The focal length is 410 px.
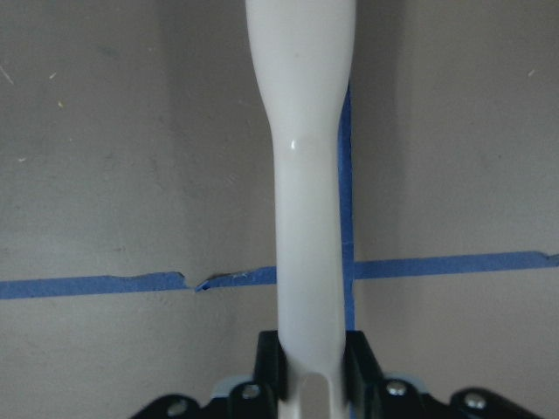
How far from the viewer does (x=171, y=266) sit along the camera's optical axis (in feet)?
0.690

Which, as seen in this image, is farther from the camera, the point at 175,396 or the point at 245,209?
the point at 245,209

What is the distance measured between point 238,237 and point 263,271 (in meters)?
0.022

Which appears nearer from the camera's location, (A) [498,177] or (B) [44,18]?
(B) [44,18]

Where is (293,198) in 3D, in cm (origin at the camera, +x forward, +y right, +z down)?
(14.3, 0.4, -0.4)

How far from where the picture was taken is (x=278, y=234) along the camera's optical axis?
14.8 centimetres

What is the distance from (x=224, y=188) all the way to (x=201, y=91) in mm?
48

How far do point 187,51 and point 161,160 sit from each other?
0.172 ft

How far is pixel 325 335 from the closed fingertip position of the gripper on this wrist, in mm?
26

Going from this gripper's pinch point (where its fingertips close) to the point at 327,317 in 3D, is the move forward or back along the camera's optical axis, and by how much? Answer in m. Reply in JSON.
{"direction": "back", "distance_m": 0.021}

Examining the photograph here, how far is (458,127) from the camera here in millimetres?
199

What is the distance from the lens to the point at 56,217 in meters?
0.204

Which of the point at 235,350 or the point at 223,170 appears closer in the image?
the point at 223,170

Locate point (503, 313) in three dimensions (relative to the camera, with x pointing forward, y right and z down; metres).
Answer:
(0.220, 0.121, 0.056)

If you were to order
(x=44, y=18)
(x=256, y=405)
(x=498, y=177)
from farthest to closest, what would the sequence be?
(x=498, y=177) > (x=44, y=18) > (x=256, y=405)

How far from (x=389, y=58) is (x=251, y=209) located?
0.322 ft

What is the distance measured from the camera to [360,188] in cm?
20.4

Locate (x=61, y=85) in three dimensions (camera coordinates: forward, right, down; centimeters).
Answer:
(19.0, -10.3, -5.9)

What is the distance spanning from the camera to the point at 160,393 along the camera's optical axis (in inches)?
8.89

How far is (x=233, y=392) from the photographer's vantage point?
0.114 m

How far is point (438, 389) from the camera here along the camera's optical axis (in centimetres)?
22.9

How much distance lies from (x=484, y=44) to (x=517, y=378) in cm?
18.2

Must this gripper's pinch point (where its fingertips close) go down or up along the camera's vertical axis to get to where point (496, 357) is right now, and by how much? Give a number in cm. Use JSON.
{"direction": "down", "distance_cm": 2.4}

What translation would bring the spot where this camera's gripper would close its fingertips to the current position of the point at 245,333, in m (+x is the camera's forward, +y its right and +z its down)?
(0.059, -0.031, 0.008)

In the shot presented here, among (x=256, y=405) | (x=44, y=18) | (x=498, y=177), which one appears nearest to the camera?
(x=256, y=405)

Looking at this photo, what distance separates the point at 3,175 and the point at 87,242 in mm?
51

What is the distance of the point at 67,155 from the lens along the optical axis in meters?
0.197
